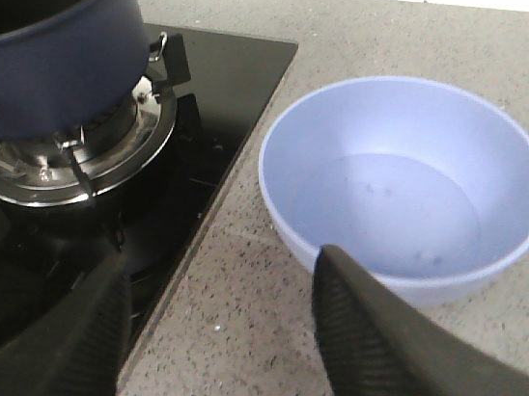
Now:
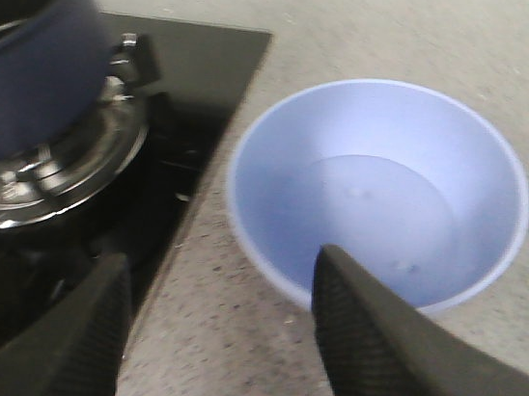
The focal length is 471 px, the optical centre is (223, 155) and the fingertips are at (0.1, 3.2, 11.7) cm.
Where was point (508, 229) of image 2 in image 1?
out of view
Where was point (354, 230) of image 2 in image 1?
[377, 223]
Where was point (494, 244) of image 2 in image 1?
[518, 231]
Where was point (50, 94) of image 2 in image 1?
[92, 77]
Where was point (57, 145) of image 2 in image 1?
[90, 132]
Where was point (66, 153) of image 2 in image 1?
[97, 143]
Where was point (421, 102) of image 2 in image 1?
[443, 100]
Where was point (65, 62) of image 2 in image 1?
[108, 47]
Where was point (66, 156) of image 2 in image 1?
[97, 145]
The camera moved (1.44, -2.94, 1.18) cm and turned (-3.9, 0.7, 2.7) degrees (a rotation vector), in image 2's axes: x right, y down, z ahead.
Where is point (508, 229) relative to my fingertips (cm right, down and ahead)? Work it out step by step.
In image 1: out of view, so can't triangulate
Depth ≈ 22.3 cm
Right of the camera ≈ 13.3 cm
Down from the camera ≈ 3.5 cm
From the fingertips = (right, down, depth) − fingertips = (13.3, 3.5, 22.3) − (0.1, 3.2, 11.7) = (13.2, 0.3, 10.6) cm
If I closed now, would that point be between the fingertips? no
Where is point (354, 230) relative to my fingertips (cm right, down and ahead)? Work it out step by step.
In image 1: (377, 223)
Lens distortion: small
Corrected for the turn = (377, 223) rotated by (3.9, -0.7, -2.7) degrees = (372, 183)
Shift in y = 183 − 230 = -47 px
Pixels from centre = 183 − 155 = 28 px
Depth = (focal length × move down − pixels from centre × move ahead) / shift = (471 × (-2.94) − 28 × 1.18) / (-47) = (-1384.74 − 33.04) / (-47) = -1417.78 / (-47) = 30.2 cm
Right of the camera = (x − centre x) × depth / focal length = (354 − 223) × 30.2 / 471 = 8.4 cm
Down from the camera = (y − centre y) × depth / focal length = (230 − 155) × 30.2 / 471 = 4.8 cm
From the fingertips = (right, down, depth) − fingertips = (8.4, 4.8, 30.2) − (0.1, 3.2, 11.7) = (8.3, 1.6, 18.5) cm
If I closed now, would that point be between the fingertips? no
